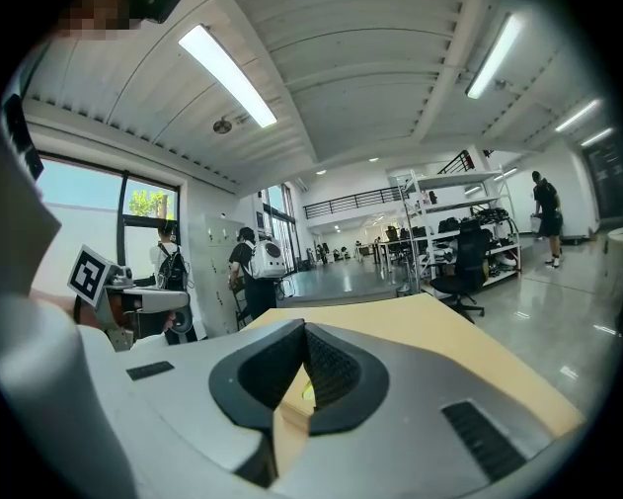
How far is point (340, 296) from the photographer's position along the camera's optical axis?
97.01 inches

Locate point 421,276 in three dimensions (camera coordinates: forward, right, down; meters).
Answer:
(2.123, 1.796, 0.437)

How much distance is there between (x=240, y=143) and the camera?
176.0 centimetres

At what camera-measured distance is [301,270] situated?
184.96 inches

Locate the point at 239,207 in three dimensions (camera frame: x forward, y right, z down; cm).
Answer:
(298.3, -155.8, -92.1)

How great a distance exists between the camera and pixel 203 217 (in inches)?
66.92

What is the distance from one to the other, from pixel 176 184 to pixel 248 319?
241.6 centimetres

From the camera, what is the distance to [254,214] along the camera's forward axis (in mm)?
3461

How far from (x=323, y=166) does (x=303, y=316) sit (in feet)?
8.137

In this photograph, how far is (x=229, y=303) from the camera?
72.58 inches

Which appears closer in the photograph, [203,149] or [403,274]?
[203,149]

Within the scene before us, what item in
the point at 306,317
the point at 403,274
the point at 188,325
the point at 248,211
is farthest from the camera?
the point at 248,211

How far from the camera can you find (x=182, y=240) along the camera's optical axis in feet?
5.925

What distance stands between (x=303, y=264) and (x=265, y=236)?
1739 millimetres

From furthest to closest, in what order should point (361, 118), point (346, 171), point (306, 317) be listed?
point (346, 171) → point (361, 118) → point (306, 317)

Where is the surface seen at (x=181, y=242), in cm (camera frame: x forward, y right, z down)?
(181.2, -194.8, -10.3)

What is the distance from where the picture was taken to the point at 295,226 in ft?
15.730

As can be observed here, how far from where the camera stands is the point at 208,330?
1742 millimetres

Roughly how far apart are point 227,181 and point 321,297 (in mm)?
2869

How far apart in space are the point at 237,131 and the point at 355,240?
4.443 m

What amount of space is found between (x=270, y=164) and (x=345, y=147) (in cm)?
137.0

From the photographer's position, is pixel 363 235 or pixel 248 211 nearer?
pixel 248 211

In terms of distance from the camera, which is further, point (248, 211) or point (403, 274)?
point (248, 211)
